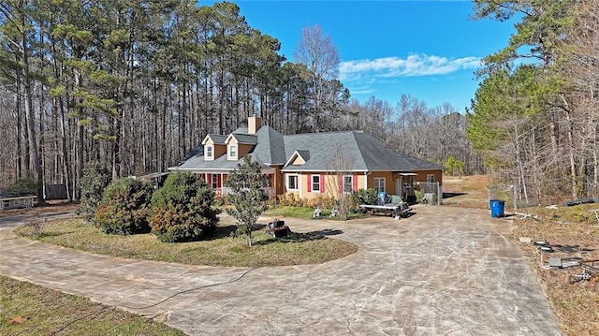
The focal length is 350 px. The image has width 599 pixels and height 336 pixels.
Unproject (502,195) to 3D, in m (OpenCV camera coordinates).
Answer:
(13.39, 1.79, 23.27)

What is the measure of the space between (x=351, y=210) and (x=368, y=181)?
2673mm

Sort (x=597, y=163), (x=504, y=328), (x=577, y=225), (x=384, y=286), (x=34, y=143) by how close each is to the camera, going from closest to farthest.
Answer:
(x=504, y=328) < (x=384, y=286) < (x=577, y=225) < (x=597, y=163) < (x=34, y=143)

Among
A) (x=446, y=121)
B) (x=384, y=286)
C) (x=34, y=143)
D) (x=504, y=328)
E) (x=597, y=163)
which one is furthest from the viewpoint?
(x=446, y=121)

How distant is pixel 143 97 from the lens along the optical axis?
1210 inches

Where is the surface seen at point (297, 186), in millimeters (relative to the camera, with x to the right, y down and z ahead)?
(-157, 1257, 23656)

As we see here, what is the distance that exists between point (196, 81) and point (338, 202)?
23296 millimetres

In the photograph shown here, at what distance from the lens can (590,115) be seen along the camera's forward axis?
14055 millimetres

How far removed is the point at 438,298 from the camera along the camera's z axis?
716 cm

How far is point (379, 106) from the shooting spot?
68875 mm

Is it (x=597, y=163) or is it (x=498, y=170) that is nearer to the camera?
(x=597, y=163)

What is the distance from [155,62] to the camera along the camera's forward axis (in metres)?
29.7

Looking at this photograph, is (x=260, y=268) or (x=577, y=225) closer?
(x=260, y=268)

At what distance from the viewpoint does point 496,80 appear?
74.0 feet

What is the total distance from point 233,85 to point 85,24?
15521 millimetres

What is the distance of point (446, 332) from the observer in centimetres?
566

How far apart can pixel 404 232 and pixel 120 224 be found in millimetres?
11402

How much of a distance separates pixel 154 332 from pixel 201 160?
2270 centimetres

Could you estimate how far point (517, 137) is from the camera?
2006 centimetres

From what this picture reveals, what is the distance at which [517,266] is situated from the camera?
9.33 m

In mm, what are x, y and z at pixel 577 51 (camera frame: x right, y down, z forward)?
(10550, -4397, 13344)

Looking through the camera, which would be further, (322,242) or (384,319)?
(322,242)

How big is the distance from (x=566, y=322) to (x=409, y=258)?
4.44 m
